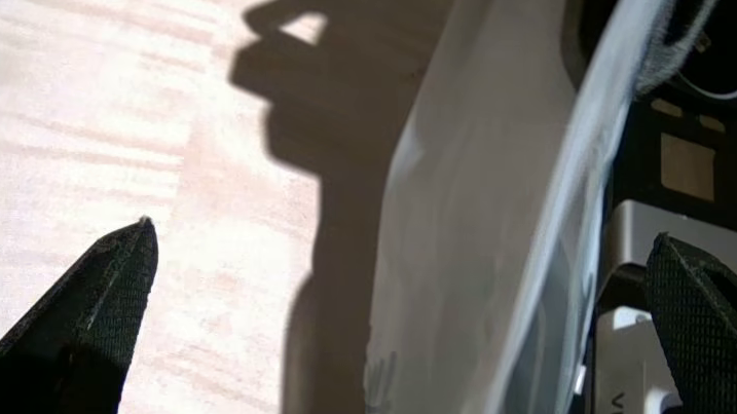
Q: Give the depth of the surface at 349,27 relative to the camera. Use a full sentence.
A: As far as I can tell, the surface at 349,27 is 30.0 centimeters from the camera.
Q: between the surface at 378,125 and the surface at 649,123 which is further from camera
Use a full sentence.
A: From the camera's viewpoint, the farther of the surface at 378,125 and the surface at 649,123 is the surface at 649,123.
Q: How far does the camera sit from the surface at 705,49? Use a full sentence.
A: The camera sees the surface at 705,49 at a depth of 53.4 centimeters.
